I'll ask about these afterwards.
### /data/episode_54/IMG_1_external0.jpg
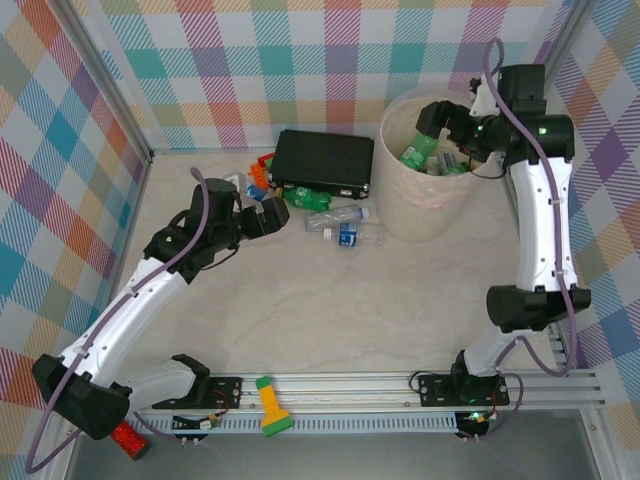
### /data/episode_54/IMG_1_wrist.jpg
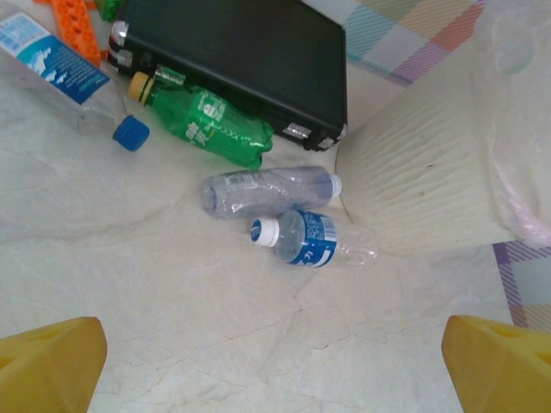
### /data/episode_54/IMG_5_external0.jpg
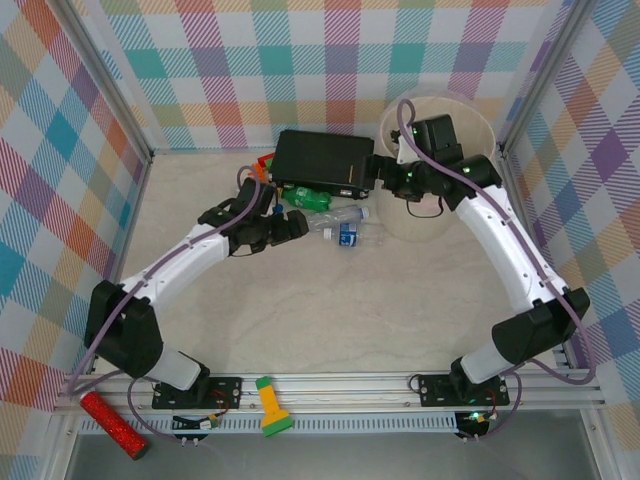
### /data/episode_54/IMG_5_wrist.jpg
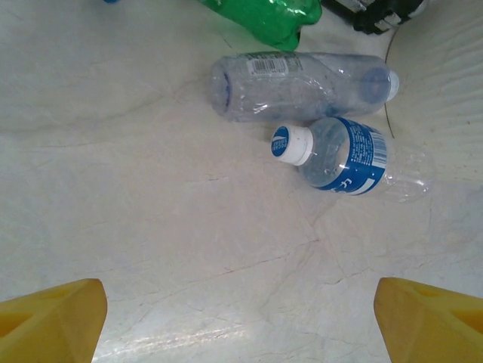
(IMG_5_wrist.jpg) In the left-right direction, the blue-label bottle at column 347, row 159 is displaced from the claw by 8.4 centimetres right.
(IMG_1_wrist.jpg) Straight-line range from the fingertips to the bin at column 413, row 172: 33.6 centimetres.
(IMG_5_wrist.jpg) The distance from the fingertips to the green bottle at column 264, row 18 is 20.4 centimetres.
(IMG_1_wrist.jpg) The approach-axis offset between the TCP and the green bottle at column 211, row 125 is 28.9 centimetres.
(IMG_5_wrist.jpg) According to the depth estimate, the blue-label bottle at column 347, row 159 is 22.7 centimetres from the camera.
